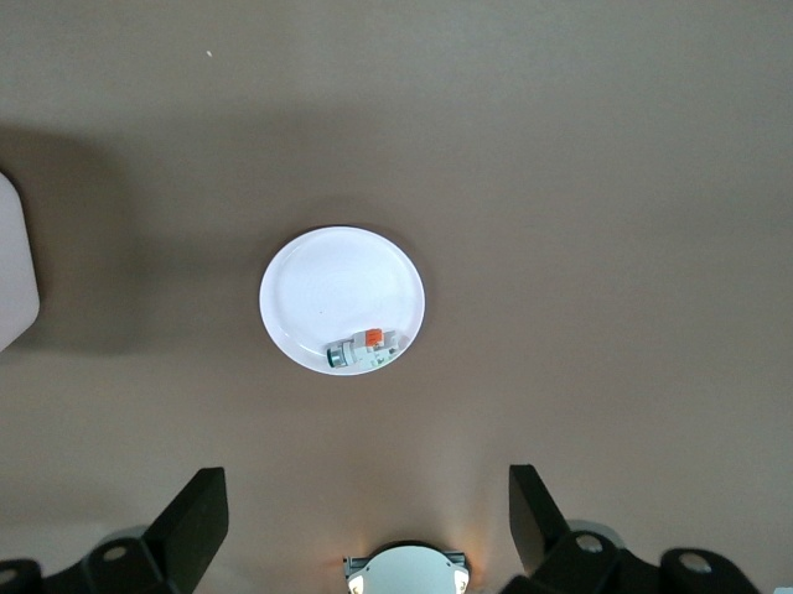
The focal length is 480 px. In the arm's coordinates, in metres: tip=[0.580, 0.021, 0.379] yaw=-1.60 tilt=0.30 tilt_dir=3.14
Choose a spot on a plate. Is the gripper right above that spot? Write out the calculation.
Plate: pixel (337, 284)
Where the gripper would land: (381, 210)
Offset right in the picture ≈ -0.052 m
Offset up in the picture ≈ -0.083 m
Picture right, in the arm's axes = (cos(yaw), sin(yaw)) = (cos(-1.60), sin(-1.60)) = (-0.029, -1.000)
Picture up, in the arm's axes = (-sin(yaw), cos(yaw)) = (1.000, -0.029)
Move = offset right × picture right + offset up × picture up = -0.052 × (-0.029, -1.000) + (-0.083) × (1.000, -0.029) = (-0.081, 0.054) m
Target = tip + move = (0.580, 0.021) + (-0.081, 0.054) = (0.499, 0.075) m
Distance to move = √((-0.081)² + 0.054²) = 0.097 m
Lined up (within 0.02 m)? 0.097 ≥ 0.02, so no
